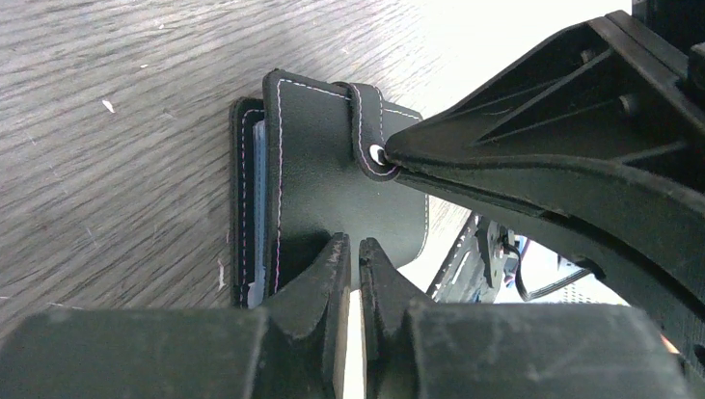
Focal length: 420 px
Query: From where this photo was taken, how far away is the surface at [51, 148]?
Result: 8.7 centimeters
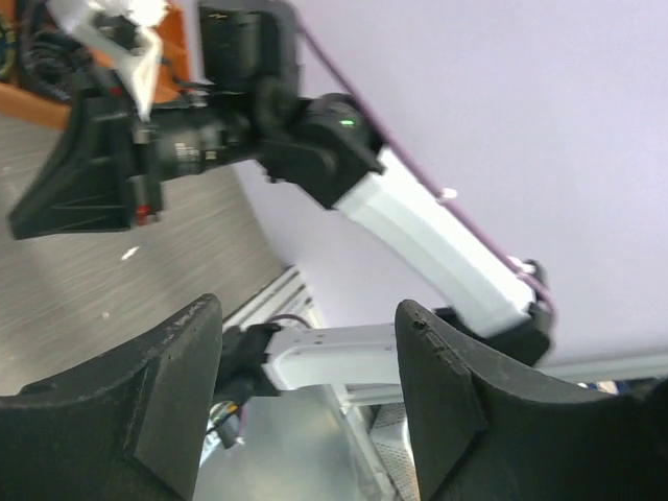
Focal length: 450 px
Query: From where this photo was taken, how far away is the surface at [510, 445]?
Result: 6.3 centimeters
